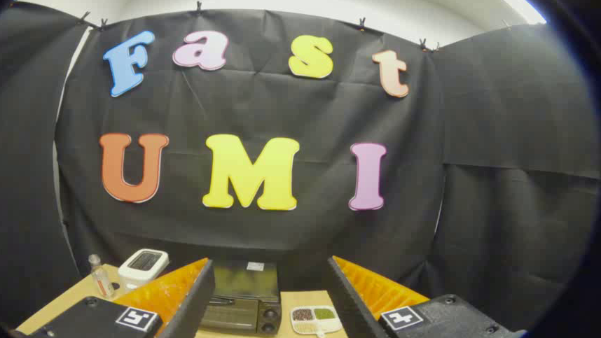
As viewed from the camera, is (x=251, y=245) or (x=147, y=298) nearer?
(x=147, y=298)

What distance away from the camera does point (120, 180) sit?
66.0cm

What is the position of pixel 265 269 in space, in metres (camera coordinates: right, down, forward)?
(-0.093, 0.335, 0.587)

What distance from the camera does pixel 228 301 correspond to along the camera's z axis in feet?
1.337

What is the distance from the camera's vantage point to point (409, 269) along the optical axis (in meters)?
0.894

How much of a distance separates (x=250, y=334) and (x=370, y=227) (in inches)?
25.41

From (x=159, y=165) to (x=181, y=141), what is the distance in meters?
0.134

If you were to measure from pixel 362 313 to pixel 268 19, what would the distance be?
1.092m

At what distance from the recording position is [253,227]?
788 millimetres

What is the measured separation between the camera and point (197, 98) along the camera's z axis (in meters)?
0.751

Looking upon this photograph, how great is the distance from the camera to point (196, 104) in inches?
29.62

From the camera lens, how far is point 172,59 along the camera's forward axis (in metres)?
0.702

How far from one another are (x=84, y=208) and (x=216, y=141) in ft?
2.234

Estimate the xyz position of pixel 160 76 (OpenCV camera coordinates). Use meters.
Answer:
(-0.542, -0.435, 0.700)

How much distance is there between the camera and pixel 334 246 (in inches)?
33.32

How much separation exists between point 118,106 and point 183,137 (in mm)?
349

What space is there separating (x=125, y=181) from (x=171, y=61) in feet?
1.932

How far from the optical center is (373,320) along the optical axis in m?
0.070

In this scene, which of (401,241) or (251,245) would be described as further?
(401,241)

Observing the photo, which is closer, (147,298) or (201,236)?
(147,298)

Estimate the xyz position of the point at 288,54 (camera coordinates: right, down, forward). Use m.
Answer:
(-0.035, -0.537, 0.814)
